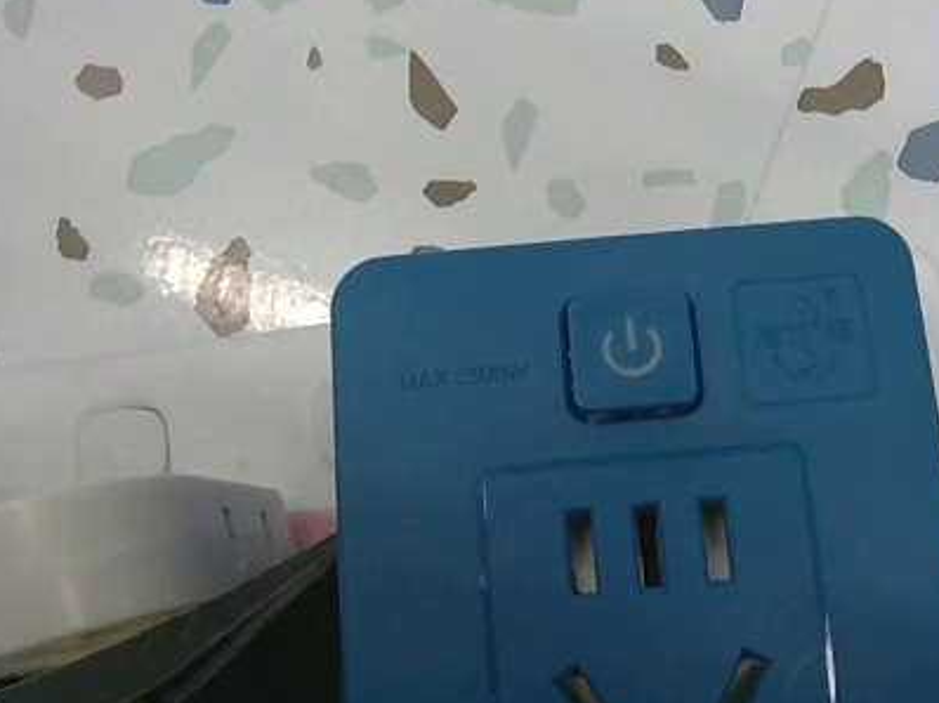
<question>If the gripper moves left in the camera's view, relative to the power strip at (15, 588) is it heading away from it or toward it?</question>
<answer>toward it</answer>
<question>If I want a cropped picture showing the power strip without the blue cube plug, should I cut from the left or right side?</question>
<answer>right</answer>
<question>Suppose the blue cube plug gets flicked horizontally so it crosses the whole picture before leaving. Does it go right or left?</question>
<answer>left</answer>
